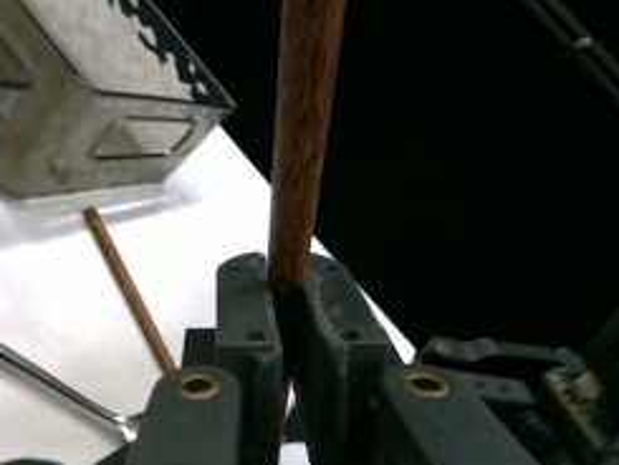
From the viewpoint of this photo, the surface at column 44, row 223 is 267 millimeters away.
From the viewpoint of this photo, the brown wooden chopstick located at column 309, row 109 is 78 millimeters away.
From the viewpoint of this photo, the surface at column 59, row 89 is 230 millimeters away.
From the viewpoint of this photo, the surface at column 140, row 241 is 322 millimeters away.
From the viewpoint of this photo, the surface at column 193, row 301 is 322 millimeters away.
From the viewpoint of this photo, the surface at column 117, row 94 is 246 millimeters away.
